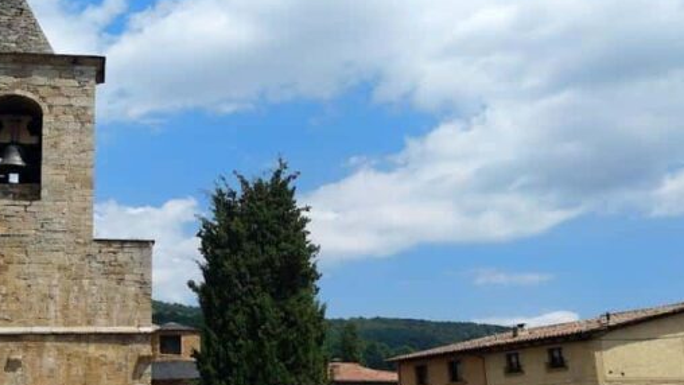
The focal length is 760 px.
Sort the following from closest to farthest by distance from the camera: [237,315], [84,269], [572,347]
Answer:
[84,269] → [237,315] → [572,347]

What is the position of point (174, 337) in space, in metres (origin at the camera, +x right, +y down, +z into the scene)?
(-9.47, 8.17, 41.75)

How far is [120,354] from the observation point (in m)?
16.9

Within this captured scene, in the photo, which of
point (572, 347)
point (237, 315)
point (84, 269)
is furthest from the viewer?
point (572, 347)

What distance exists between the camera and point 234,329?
21.0m

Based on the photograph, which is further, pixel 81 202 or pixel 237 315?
pixel 237 315

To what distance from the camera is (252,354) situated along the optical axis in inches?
816

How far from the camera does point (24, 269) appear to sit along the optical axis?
17028 millimetres

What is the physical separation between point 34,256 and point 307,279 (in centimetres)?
829

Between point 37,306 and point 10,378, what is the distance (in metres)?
1.77

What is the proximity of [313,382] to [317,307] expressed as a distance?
2.24 meters

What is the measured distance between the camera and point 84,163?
1821 centimetres

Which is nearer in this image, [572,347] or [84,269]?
[84,269]

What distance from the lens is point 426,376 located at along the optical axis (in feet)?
132

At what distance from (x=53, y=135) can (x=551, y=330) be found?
26.3 meters

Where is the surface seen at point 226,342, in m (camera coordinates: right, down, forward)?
(-3.25, 4.24, 21.02)

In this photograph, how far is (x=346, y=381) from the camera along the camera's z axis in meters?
42.8

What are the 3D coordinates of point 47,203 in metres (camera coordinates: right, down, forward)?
(-7.09, 0.26, 17.65)

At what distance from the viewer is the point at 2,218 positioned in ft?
56.6

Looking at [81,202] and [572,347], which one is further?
[572,347]

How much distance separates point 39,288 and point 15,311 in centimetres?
76

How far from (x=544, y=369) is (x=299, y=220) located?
16.6 metres

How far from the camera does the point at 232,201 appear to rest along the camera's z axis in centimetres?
2289
